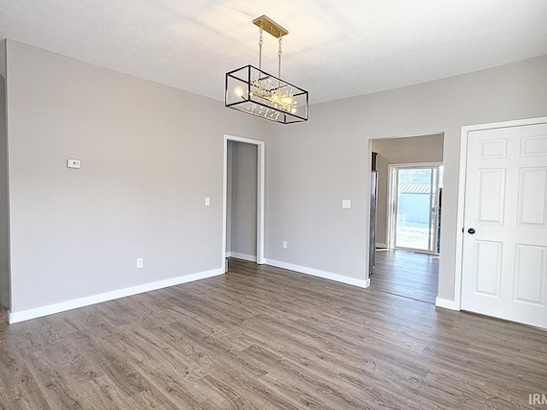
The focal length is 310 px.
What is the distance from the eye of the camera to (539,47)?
2993 millimetres

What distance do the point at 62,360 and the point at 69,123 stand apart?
238cm

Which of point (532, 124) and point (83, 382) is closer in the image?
point (83, 382)

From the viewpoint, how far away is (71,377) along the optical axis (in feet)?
7.16

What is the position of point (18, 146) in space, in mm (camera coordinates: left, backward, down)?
(2519, -2952, -579)

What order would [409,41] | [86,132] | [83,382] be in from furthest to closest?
[86,132], [409,41], [83,382]

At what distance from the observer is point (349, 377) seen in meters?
2.28

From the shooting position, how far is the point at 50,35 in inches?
110

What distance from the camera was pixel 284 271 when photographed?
17.3 ft

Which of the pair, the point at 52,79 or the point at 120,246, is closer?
the point at 52,79

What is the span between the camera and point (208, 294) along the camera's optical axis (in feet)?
13.2

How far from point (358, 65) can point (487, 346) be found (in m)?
3.03

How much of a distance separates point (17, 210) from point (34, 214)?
140 mm

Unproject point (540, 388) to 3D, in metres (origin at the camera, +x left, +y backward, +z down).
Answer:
(-1.88, -2.24, 1.29)

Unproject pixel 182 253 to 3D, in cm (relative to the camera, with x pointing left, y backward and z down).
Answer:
(134, -447, 71)

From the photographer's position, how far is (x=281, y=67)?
351cm

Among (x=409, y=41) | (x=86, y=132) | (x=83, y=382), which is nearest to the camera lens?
(x=83, y=382)

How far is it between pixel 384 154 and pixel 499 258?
15.6 feet

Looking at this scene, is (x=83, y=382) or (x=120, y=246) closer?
(x=83, y=382)

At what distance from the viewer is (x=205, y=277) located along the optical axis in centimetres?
475

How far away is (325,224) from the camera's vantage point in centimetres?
490

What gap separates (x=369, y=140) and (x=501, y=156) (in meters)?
1.55

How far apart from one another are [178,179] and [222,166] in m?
0.83
